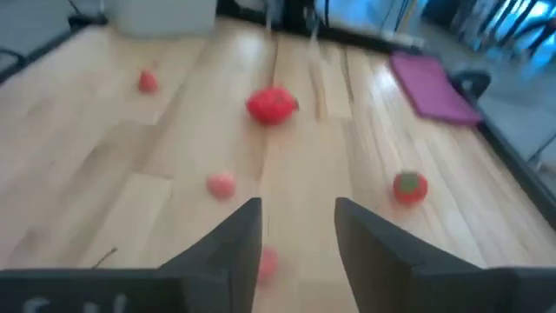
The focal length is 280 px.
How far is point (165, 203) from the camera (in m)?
0.276
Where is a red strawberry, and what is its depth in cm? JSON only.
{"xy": [271, 103], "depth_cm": 37.0}
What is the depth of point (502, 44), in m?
3.795
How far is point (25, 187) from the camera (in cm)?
25.9
